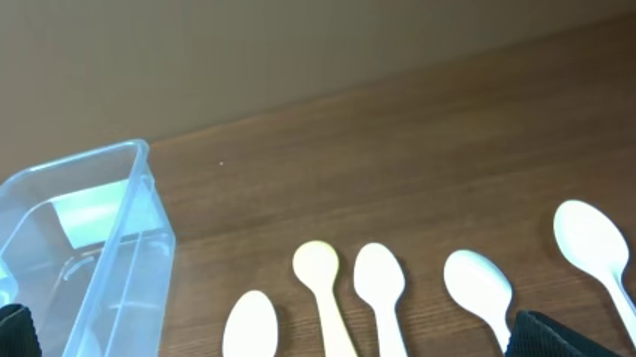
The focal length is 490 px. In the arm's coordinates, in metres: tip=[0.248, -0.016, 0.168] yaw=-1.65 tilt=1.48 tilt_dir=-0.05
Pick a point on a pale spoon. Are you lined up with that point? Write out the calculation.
Pale spoon: pixel (377, 273)
Going straight down, the gripper lands: below the image
Error right in the image ≈ 0.028 m
Error up in the image ≈ 0.184 m
Image right, in the arm's axes = (cos(yaw), sin(yaw)) = (cos(-1.65), sin(-1.65)) = (-0.079, -0.997)
Image up, in the arm's axes = (-sin(yaw), cos(yaw)) = (0.997, -0.079)
Move = error right × image right + error up × image up = 0.028 × (-0.079, -0.997) + 0.184 × (0.997, -0.079) = (0.181, -0.042) m
New position = tip + move = (0.248, -0.016) + (0.181, -0.042) = (0.429, -0.058) m
Distance to move = √(0.181² + (-0.042)²) = 0.186 m
Lined up (within 0.02 m)? 0.186 ≥ 0.02, so no
